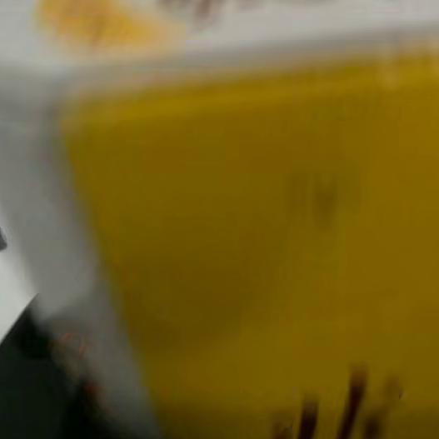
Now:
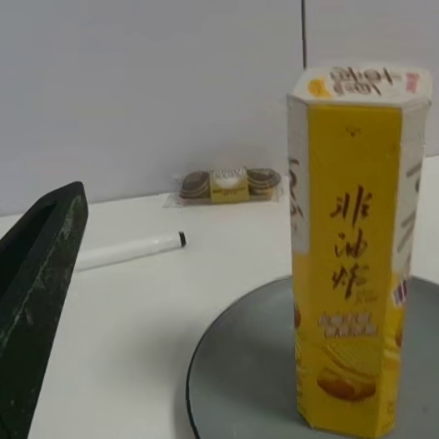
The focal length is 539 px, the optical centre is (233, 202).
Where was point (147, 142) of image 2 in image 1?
out of view
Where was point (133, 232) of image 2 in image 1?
out of view
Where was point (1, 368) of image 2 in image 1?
on the gripper
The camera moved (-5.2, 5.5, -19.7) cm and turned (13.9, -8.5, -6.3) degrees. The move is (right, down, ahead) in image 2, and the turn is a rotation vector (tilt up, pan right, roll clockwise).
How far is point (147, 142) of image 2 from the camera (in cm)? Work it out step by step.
In image 1: out of view, so can't triangulate
Estimated depth ≈ 62.3 cm
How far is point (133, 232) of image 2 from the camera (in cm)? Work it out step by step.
In image 1: out of view, so can't triangulate
Estimated depth ≈ 57.5 cm
